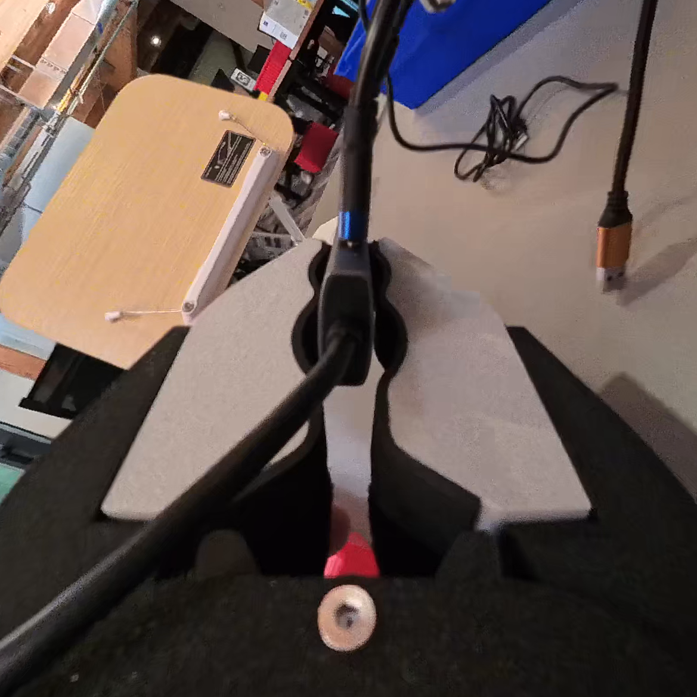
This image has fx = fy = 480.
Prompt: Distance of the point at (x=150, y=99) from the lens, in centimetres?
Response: 55.6

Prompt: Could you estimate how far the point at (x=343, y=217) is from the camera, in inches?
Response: 3.7

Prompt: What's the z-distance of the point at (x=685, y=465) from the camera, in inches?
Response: 6.2

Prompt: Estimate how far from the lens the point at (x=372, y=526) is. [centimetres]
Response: 27.8

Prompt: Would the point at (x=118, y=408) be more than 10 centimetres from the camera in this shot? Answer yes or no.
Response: No.

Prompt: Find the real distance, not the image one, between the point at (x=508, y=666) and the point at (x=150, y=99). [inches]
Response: 26.1

